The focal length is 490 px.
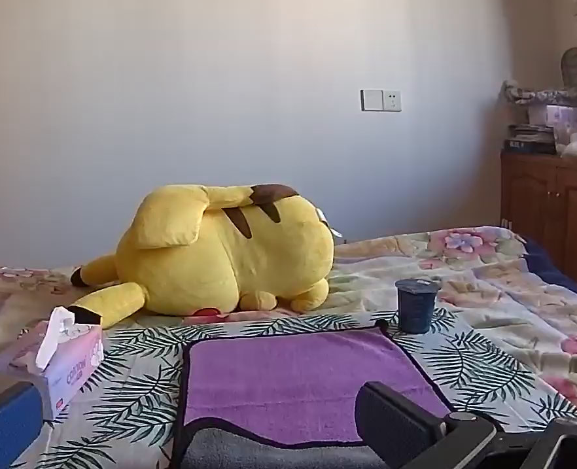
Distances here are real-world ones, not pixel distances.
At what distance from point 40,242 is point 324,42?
4.185ft

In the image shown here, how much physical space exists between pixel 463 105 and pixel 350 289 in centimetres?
128.1

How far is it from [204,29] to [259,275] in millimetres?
1159

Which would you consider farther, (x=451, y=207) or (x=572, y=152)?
(x=451, y=207)

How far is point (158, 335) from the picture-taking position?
633mm

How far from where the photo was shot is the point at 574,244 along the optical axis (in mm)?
1482

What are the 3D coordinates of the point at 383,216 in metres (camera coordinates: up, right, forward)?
(0.072, 0.366, 1.849)

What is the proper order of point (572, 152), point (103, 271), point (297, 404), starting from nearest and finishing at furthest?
point (297, 404) → point (103, 271) → point (572, 152)

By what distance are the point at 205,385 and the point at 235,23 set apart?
1.45 meters

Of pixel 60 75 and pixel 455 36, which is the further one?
pixel 455 36

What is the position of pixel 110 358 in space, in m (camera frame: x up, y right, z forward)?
(-0.151, -0.214, 0.550)

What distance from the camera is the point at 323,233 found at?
2.657ft

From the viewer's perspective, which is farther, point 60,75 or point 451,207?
point 451,207

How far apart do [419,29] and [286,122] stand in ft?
2.19

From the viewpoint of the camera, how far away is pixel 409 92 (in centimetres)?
178.1

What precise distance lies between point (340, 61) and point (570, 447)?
1772mm

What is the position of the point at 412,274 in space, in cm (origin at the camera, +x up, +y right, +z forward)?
(-7.7, 25.3, 96.5)

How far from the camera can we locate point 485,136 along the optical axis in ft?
6.12

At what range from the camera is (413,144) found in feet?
5.97

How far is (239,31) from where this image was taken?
5.332ft

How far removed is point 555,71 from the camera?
6.140ft

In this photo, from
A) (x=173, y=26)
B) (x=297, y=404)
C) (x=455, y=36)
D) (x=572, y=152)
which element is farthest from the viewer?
(x=455, y=36)

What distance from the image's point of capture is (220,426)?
36.4 centimetres
